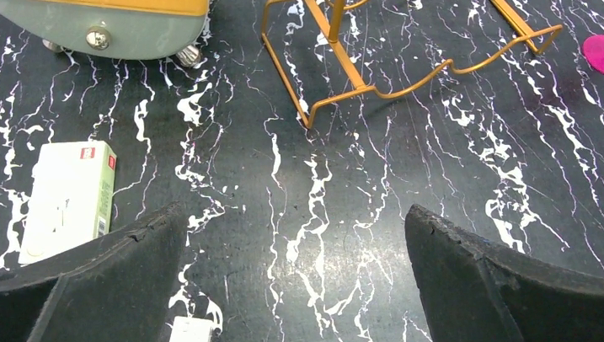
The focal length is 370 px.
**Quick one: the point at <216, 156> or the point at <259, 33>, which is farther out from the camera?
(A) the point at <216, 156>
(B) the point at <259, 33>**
B

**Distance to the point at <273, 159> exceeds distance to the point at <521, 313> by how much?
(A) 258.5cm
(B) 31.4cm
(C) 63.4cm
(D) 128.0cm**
B

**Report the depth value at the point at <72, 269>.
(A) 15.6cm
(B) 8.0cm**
B

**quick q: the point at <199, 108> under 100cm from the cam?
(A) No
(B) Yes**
B

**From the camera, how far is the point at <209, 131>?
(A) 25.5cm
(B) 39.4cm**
B

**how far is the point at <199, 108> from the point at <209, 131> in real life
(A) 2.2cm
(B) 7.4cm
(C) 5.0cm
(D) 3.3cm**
D

